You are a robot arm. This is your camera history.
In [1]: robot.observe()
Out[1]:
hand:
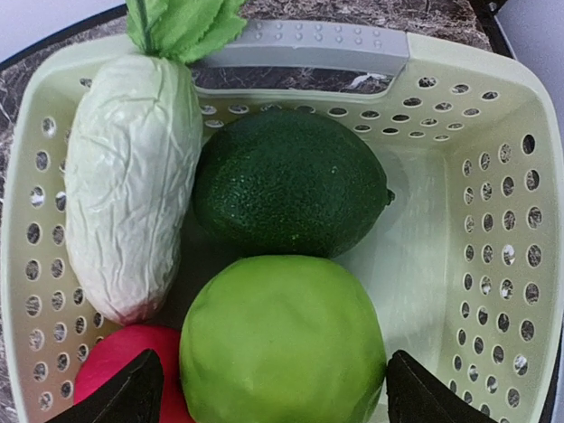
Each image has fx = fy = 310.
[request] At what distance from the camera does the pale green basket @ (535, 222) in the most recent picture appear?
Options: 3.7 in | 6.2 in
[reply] 3.7 in
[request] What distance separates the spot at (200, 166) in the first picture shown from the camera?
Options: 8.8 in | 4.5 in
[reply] 4.5 in
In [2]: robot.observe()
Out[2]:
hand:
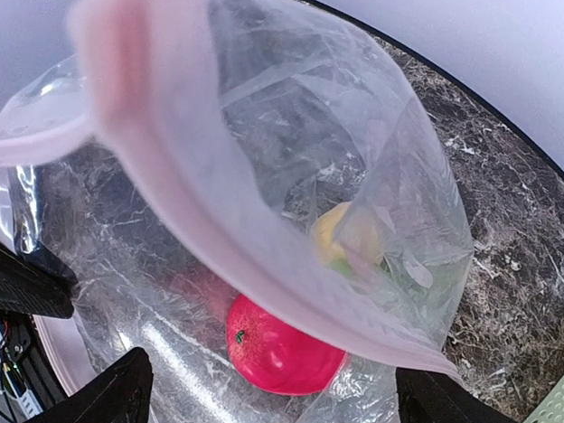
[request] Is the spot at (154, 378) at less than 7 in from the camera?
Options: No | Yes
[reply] No
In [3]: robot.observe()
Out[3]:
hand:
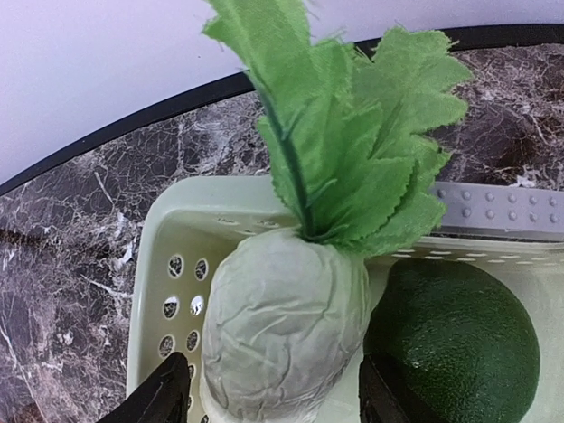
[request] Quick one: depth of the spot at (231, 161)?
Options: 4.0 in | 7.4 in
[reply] 7.4 in
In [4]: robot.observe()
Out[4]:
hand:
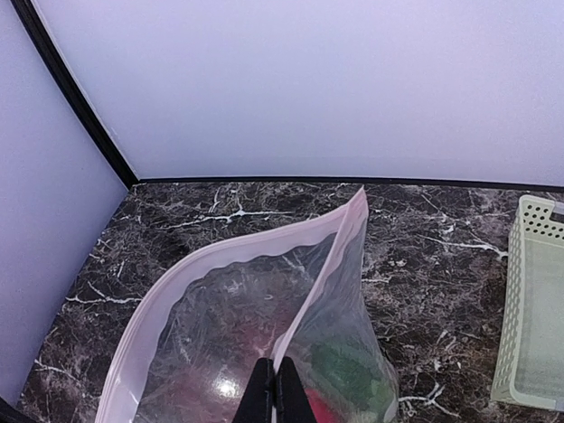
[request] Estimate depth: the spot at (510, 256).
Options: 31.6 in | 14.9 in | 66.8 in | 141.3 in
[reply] 14.9 in
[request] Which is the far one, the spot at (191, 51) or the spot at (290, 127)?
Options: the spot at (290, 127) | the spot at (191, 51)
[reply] the spot at (290, 127)
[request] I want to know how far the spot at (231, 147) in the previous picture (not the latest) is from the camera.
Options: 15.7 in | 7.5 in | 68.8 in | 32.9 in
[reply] 7.5 in
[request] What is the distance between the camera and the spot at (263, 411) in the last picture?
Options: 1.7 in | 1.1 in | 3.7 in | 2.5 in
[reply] 2.5 in
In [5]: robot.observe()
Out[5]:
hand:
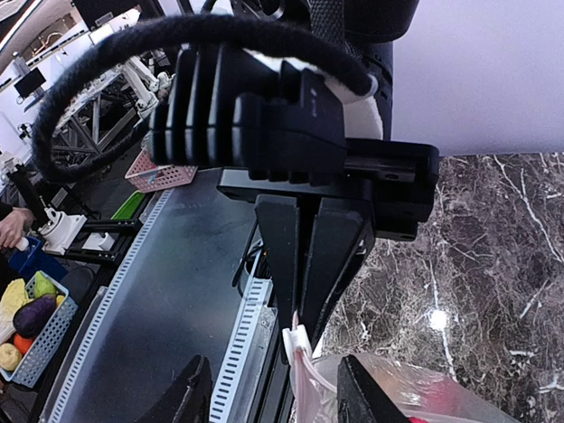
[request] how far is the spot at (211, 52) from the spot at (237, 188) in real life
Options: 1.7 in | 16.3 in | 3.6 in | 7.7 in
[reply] 3.6 in
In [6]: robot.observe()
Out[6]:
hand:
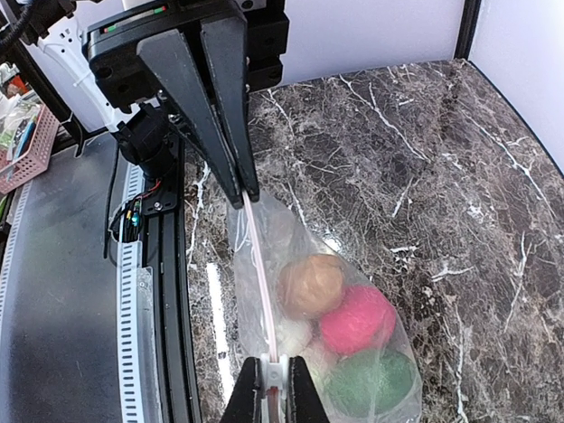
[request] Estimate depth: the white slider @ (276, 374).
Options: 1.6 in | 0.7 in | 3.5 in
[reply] 3.5 in
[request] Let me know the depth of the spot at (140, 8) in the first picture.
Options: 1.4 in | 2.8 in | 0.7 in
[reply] 2.8 in
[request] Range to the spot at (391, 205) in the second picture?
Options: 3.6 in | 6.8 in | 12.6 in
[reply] 12.6 in
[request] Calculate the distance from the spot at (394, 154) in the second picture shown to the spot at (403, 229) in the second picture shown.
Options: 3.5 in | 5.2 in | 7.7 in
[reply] 3.5 in
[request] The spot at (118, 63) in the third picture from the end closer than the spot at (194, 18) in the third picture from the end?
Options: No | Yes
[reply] No
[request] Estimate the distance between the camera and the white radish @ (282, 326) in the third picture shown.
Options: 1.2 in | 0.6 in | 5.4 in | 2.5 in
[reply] 2.5 in
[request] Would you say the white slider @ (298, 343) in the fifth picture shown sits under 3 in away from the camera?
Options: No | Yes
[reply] No
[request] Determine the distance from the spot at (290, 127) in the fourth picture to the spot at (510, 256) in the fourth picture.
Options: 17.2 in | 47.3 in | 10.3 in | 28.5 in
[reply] 17.2 in
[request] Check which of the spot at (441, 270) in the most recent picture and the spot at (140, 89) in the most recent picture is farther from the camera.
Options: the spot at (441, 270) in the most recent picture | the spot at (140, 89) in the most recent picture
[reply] the spot at (441, 270) in the most recent picture
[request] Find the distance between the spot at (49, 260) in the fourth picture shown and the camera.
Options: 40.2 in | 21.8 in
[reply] 21.8 in
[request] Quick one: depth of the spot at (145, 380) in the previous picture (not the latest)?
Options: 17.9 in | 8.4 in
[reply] 17.9 in
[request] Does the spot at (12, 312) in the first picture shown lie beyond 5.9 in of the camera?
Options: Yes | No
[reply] No
